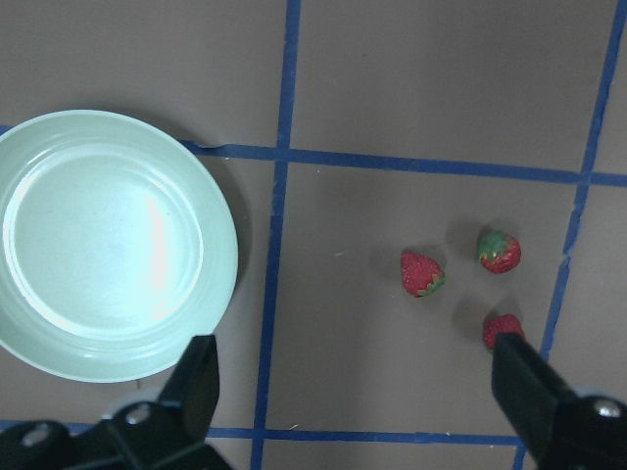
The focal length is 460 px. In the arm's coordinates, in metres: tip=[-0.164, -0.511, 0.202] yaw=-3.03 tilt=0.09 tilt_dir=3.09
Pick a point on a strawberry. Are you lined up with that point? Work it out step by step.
Strawberry: at (423, 274)
Going straight down, the gripper lands at: (319, 228)
Offset right in the picture ~ 0.075 m
Offset up in the picture ~ -0.033 m
Picture right, in the arm's axes = (cos(yaw), sin(yaw)) = (cos(-3.03), sin(-3.03)) = (-0.994, -0.111)
Picture up, in the arm's axes = (-sin(yaw), cos(yaw)) = (0.111, -0.994)
Move = offset right * picture right + offset up * picture up = 0.075 * (-0.994, -0.111) + (-0.033) * (0.111, -0.994) = (-0.078, 0.024) m
New position = tip + move = (-0.164, -0.511) + (-0.078, 0.024) = (-0.242, -0.487) m
Length of the move = sqrt((-0.078)**2 + 0.024**2) = 0.082 m
Lined up (within 0.02 m)? 0.082 >= 0.02, so no
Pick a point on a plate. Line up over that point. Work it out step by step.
Plate: at (119, 259)
Going straight down, the gripper lands at: (319, 228)
Offset right in the picture ~ -0.151 m
Offset up in the picture ~ -0.018 m
Picture right, in the arm's axes = (cos(yaw), sin(yaw)) = (cos(-3.03), sin(-3.03)) = (-0.994, -0.111)
Picture up, in the arm's axes = (-sin(yaw), cos(yaw)) = (0.111, -0.994)
Move = offset right * picture right + offset up * picture up = -0.151 * (-0.994, -0.111) + (-0.018) * (0.111, -0.994) = (0.148, 0.035) m
New position = tip + move = (-0.164, -0.511) + (0.148, 0.035) = (-0.016, -0.476) m
Length of the move = sqrt(0.148**2 + 0.035**2) = 0.152 m
Lined up before moving (within 0.02 m)? 0.152 >= 0.02, so no
